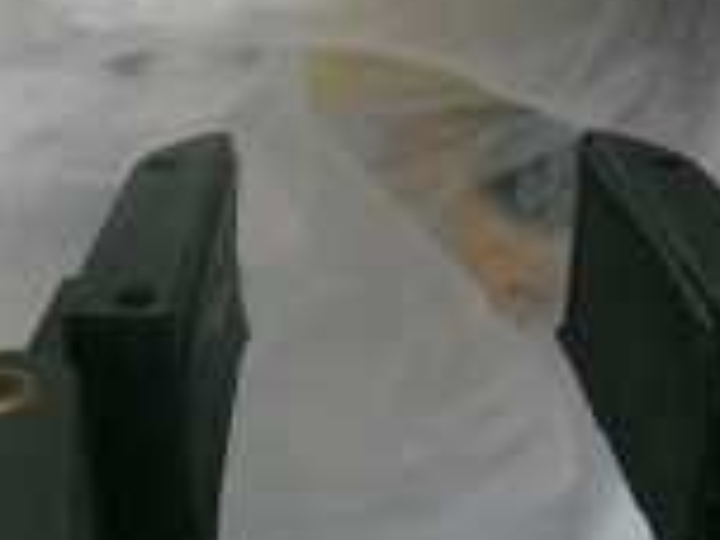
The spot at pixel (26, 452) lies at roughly 6 centimetres from the camera.
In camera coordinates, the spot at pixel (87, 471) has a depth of 7 centimetres.
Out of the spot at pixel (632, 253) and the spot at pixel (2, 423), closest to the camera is the spot at pixel (2, 423).
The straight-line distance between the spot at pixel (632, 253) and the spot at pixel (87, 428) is 5 centimetres.
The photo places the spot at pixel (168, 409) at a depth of 7 centimetres.
